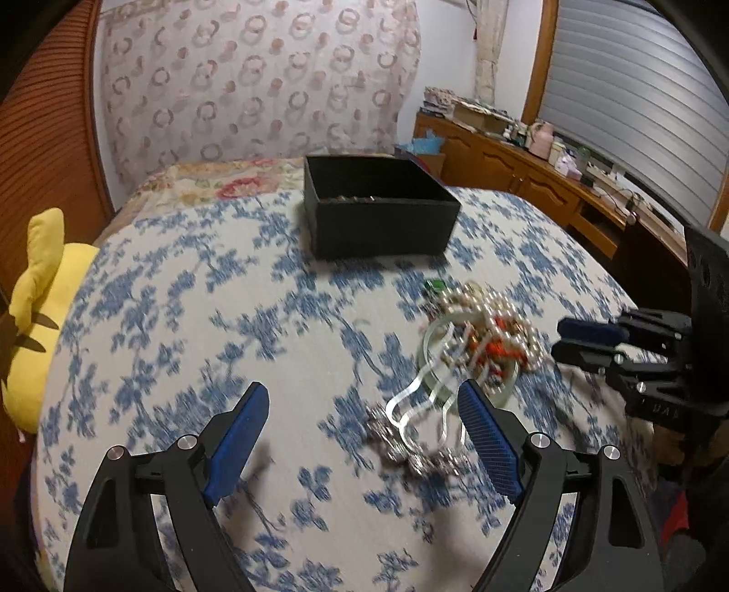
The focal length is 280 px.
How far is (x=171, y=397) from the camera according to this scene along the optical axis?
135mm

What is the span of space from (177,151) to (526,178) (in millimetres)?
2220

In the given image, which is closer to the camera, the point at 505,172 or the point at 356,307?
the point at 356,307

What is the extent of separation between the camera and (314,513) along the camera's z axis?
0.11 meters

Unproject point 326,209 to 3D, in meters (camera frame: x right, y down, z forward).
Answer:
(-0.028, -0.075, 0.199)

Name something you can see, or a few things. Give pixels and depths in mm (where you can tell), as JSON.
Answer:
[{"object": "yellow plush toy", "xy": [41, 310]}, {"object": "hairpin", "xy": [406, 418], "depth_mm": 149}, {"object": "black open box", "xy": [378, 210], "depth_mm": 210}, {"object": "cluttered wooden dresser", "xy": [547, 178], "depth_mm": 1088}]

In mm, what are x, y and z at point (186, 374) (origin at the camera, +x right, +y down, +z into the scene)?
(-112, 41, 147)

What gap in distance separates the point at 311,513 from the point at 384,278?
0.588 ft

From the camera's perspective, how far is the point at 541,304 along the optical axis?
23.5cm

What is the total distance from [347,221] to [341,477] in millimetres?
177

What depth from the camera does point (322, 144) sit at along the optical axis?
1.83 meters

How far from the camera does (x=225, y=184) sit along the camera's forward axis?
3.240ft

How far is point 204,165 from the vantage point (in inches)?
41.39

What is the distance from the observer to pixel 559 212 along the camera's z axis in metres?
1.08

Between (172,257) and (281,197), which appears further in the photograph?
(281,197)

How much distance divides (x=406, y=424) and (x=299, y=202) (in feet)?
0.88

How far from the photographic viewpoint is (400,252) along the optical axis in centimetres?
25.0

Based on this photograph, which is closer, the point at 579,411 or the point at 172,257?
the point at 579,411
